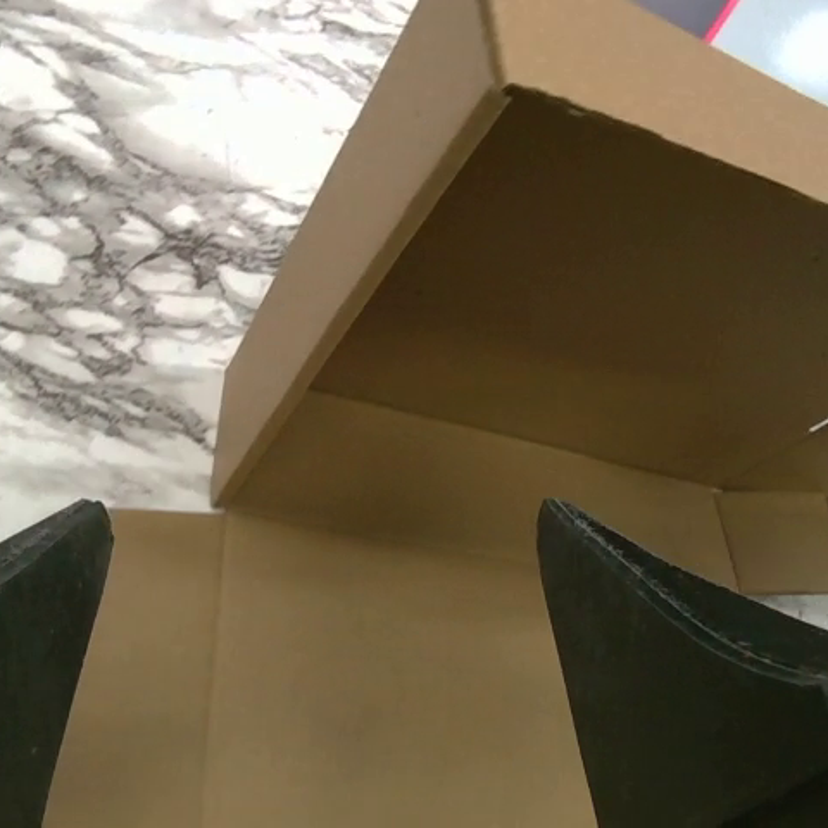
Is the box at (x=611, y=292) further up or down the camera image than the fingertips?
up
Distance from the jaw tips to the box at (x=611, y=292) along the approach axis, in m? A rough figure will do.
0.11 m
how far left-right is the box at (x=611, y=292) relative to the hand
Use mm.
94 mm right
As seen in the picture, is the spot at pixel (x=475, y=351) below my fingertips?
no
